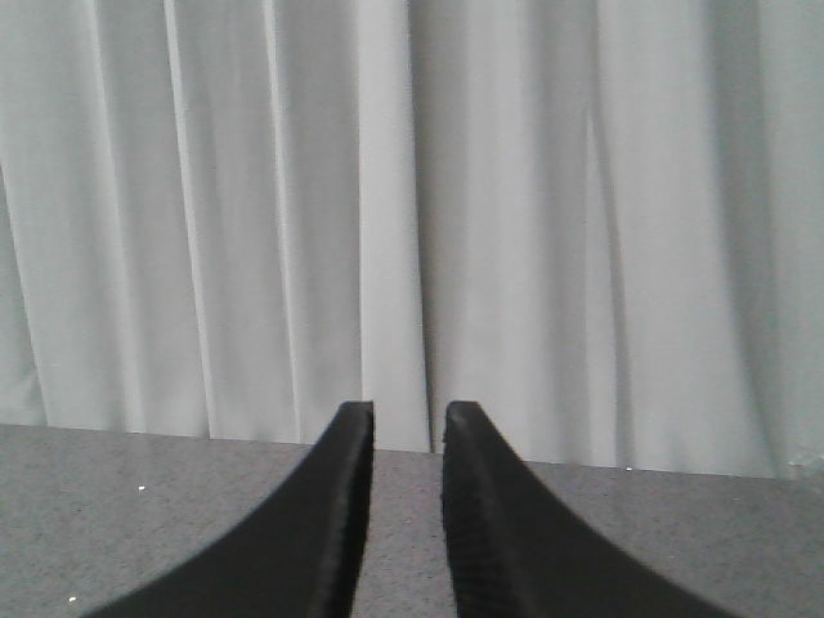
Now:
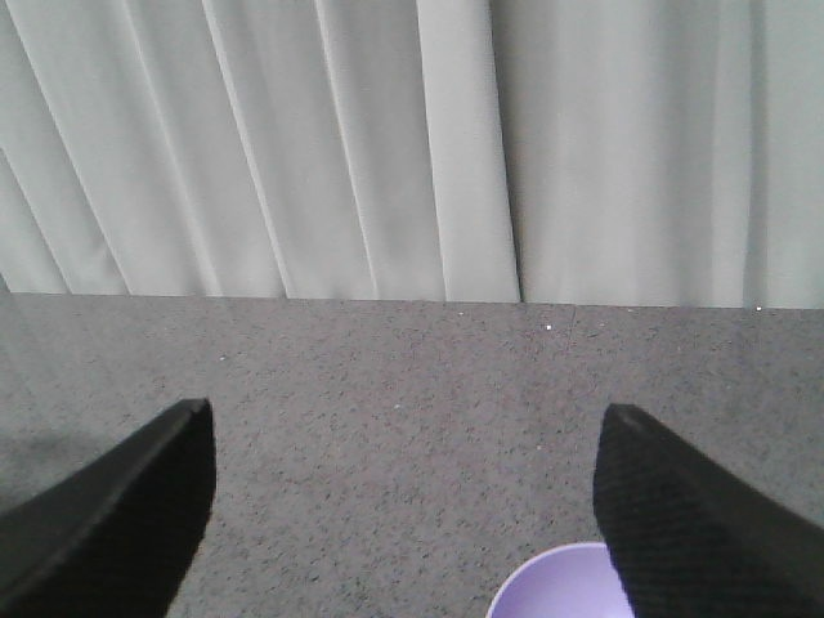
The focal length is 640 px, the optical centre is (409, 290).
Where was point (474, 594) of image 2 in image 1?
out of view
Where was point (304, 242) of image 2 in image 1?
[236, 383]
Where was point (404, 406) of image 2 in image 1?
hidden
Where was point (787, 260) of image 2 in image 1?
[649, 427]
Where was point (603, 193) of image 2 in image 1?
[503, 359]
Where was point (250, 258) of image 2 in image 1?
[180, 396]
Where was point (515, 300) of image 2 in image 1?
[427, 450]
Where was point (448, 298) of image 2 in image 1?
hidden
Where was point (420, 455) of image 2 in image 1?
hidden
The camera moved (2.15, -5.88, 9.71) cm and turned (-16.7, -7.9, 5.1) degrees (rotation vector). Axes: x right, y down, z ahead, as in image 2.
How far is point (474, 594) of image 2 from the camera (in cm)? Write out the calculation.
Same point in image 1: out of view, so can't triangulate
Estimated depth ~ 44.4 cm
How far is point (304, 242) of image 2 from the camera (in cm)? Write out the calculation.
Same point in image 1: (236, 383)
Lens distortion: small
With the camera's turn undone = (236, 383) rotated by (16.7, 7.9, -5.1) degrees = (329, 206)
Parallax in y = 206 - 242 = -36 px
Pixels from centre = 206 - 290 = -84 px
Depth = (focal length * move down - pixels from centre * move ahead) / parallax = (640 * (-5.88) - (-84) * 9.71) / (-36) = (-3763.2 - (-815.64)) / (-36) = -2947.56 / (-36) = 81.9 cm
